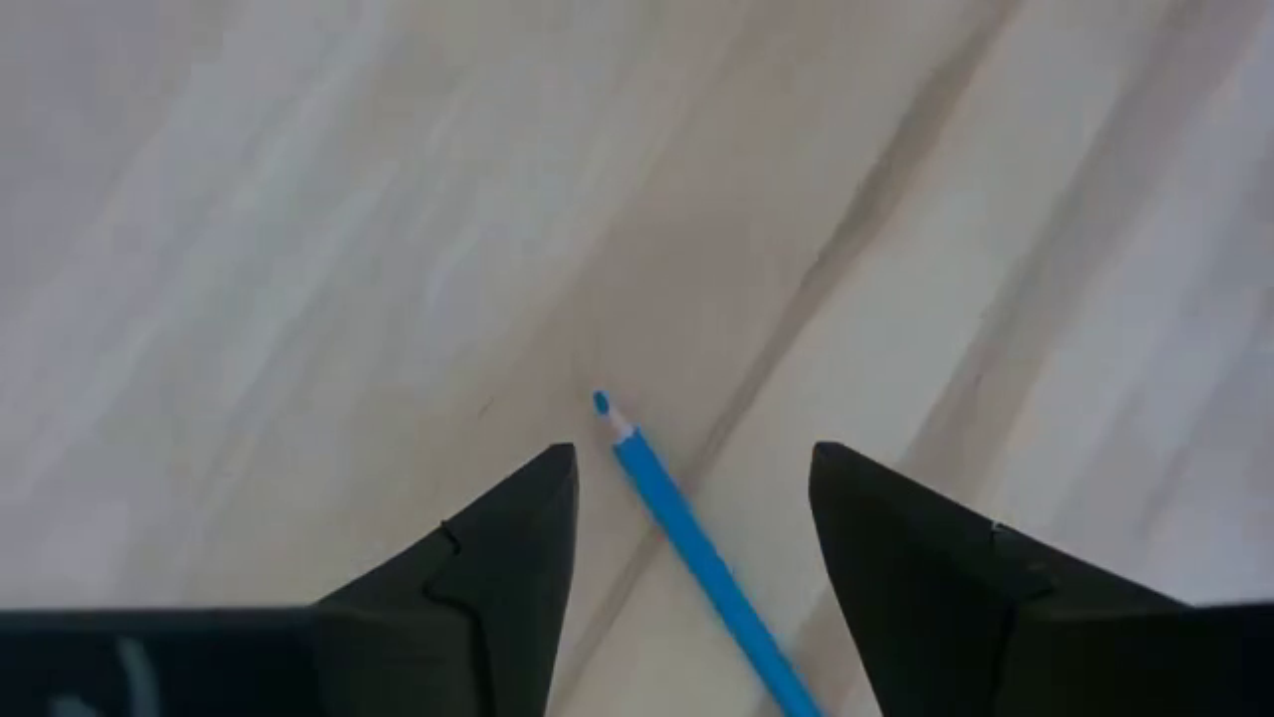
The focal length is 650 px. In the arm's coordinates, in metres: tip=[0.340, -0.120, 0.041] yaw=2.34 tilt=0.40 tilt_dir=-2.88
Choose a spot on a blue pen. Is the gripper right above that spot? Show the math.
Blue pen: pixel (651, 480)
Going straight down, the gripper lands at: (646, 445)
Gap right in the picture ≈ 0.001 m
Gap up in the picture ≈ -0.008 m
Picture right, in the arm's axes = (cos(yaw), sin(yaw)) = (cos(2.34), sin(2.34)) = (-0.696, 0.718)
Picture up, in the arm's axes = (-sin(yaw), cos(yaw)) = (-0.718, -0.696)
Move = gap right × picture right + gap up × picture up = 0.001 × (-0.696, 0.718) + (-0.008) × (-0.718, -0.696) = (0.005, 0.006) m
Goal = tip + move = (0.340, -0.120) + (0.005, 0.006) = (0.345, -0.114) m
Distance to move = √(0.005² + 0.006²) = 0.008 m
Lined up (within 0.02 m)? 0.008 < 0.02, so yes
